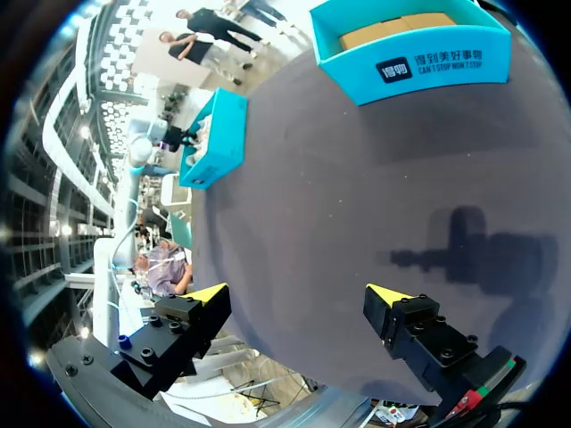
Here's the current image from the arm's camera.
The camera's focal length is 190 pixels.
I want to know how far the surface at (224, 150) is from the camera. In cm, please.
53.8 centimeters.
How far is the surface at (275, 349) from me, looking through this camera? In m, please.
Estimated at 0.461 meters.
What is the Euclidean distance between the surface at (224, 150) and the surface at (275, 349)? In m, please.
That's roughly 0.635 meters.
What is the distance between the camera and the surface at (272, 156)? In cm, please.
Roughly 49.6 centimeters from the viewpoint.
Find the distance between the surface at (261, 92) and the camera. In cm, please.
Estimated at 56.7 centimeters.
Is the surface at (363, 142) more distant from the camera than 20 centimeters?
yes
